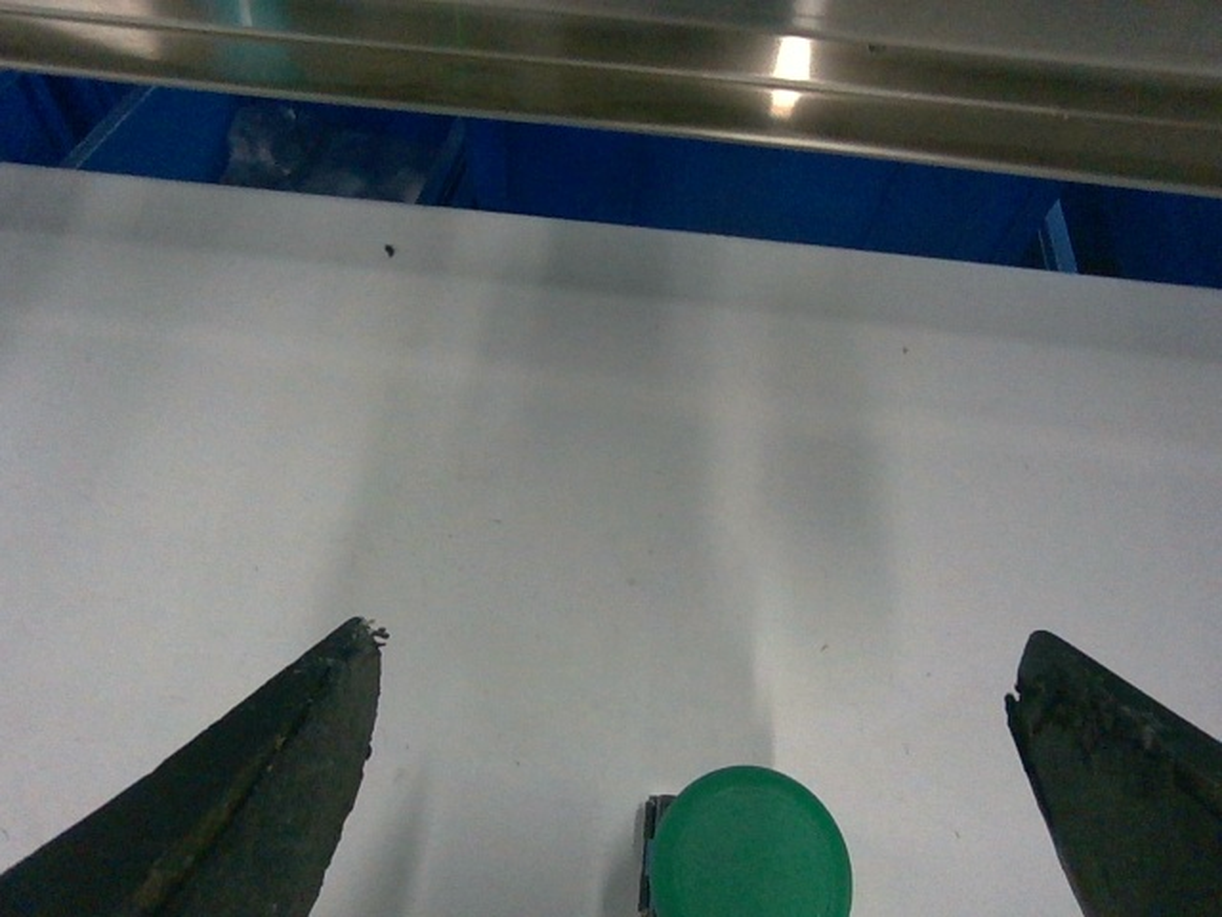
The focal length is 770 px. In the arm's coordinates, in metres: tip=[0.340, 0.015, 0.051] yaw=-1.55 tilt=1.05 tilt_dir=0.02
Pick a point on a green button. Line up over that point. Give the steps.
Green button: pixel (753, 841)
Going straight down, the gripper lands at: (651, 784)
Gap right in the image ≈ 0.016 m
Gap up in the image ≈ -0.019 m
Image right, in the arm's axes = (cos(yaw), sin(yaw)) = (cos(-1.55), sin(-1.55)) = (0.021, -1.000)
Image up, in the arm's axes = (-sin(yaw), cos(yaw)) = (1.000, 0.021)
Move = gap right * image right + gap up * image up = 0.016 * (0.021, -1.000) + (-0.019) * (1.000, 0.021) = (-0.019, -0.016) m
Goal = tip + move = (0.340, 0.015) + (-0.019, -0.016) = (0.321, -0.001) m
Length of the move = sqrt((-0.019)^2 + (-0.016)^2) = 0.025 m
Lined up before moving (within 0.02 m)? 0.025 >= 0.02, so no
